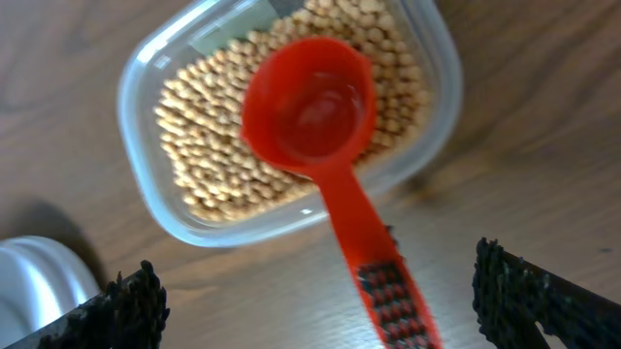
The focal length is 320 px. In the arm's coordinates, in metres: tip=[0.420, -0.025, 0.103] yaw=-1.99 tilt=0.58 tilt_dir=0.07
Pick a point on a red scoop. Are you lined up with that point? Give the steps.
Red scoop: pixel (310, 111)
Where the gripper would land: (359, 240)
Offset right in the image ≈ -0.019 m
Offset up in the image ≈ 0.072 m
Image right, in the arm's axes = (cos(yaw), sin(yaw)) = (cos(-1.99), sin(-1.99)) = (-0.407, -0.913)
Image up, in the arm's axes = (-sin(yaw), cos(yaw)) = (0.913, -0.407)
Move = offset right × image right + offset up × image up = -0.019 × (-0.407, -0.913) + 0.072 × (0.913, -0.407) = (0.073, -0.012) m
Goal = tip + move = (0.420, -0.025) + (0.073, -0.012) = (0.493, -0.037) m
Distance to move = √(0.073² + (-0.012)²) = 0.074 m
Lined up (within 0.02 m)? 0.074 ≥ 0.02, so no
